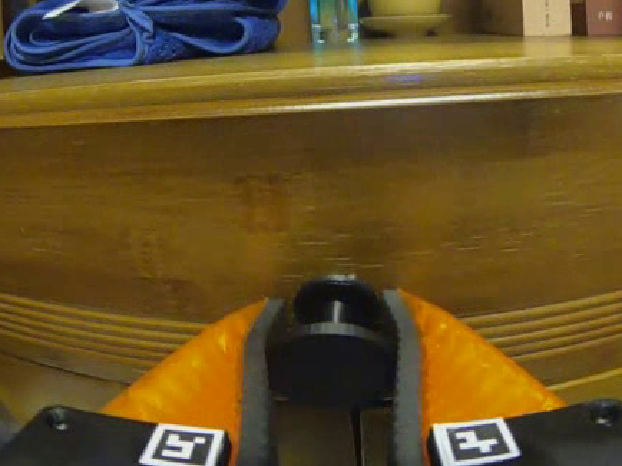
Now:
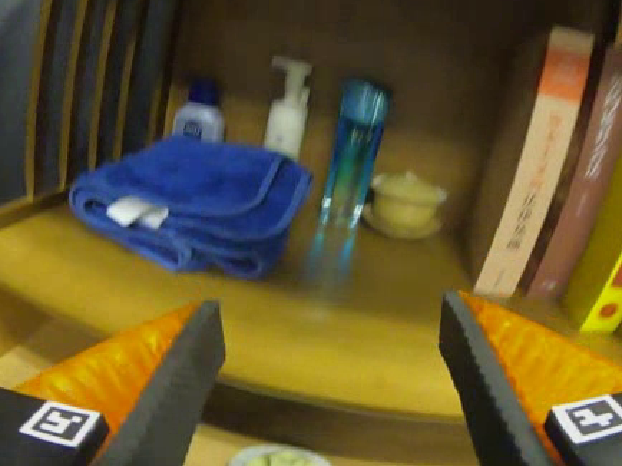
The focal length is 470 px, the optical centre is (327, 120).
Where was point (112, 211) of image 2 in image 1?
[50, 18]
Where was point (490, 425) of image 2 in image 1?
on the gripper
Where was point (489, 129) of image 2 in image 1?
out of view
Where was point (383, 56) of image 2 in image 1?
out of view
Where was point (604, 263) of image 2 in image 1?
out of view
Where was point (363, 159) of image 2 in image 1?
out of view
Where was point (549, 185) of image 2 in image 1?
out of view
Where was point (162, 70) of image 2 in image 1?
out of view
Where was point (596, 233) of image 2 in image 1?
out of view
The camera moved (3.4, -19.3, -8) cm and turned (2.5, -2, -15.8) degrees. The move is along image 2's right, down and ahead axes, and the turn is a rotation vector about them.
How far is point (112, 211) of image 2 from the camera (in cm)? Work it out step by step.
Match in image 1: (50, 18)
Lens distortion: too large to triangulate
Estimated depth ≈ 34.0 cm
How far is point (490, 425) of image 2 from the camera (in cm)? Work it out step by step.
Match in image 1: it moves with the camera, so can't triangulate
Estimated depth ≈ 7.8 cm
